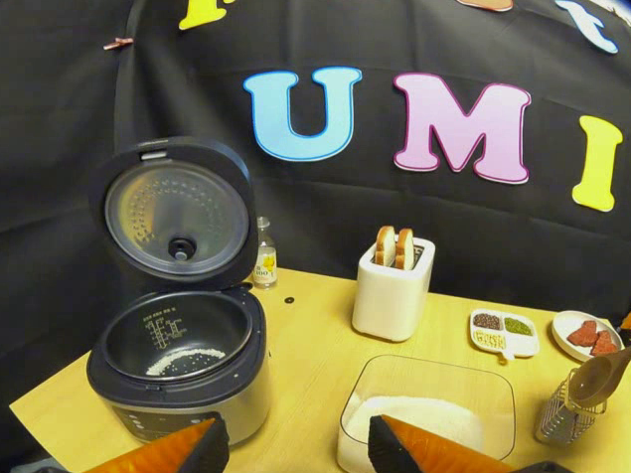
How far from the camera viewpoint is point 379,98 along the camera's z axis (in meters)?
0.749

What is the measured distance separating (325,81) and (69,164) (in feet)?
2.736

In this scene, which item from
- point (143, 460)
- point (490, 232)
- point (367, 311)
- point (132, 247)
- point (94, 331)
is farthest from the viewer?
point (94, 331)

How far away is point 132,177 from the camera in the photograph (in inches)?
13.43

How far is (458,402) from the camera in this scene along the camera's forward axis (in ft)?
1.213

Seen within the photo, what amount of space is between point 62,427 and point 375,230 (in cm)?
85.7

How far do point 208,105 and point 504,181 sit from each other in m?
0.902

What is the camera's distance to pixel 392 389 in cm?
42.1

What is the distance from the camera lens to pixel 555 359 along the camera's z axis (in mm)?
462

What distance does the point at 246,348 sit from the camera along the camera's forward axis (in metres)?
0.334

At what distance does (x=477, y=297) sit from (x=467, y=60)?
733 millimetres

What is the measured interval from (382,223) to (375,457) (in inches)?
29.85

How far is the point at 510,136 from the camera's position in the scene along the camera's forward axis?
0.657 metres

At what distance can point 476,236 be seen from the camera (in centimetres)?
75.7

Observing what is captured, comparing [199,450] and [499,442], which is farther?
[499,442]

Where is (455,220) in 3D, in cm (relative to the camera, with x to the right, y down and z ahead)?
(36.4, -5.7, 76.8)

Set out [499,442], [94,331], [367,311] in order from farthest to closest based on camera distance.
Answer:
[94,331] → [367,311] → [499,442]

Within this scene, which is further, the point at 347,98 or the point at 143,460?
the point at 347,98

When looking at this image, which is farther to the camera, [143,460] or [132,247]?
[132,247]

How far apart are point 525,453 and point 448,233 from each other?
2.046 feet

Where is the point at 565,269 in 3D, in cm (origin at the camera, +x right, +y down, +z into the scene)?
(70.1, 7.4, 67.5)

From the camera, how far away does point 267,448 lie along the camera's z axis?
0.318m

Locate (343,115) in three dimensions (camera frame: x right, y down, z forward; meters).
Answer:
(0.077, -0.368, 0.790)
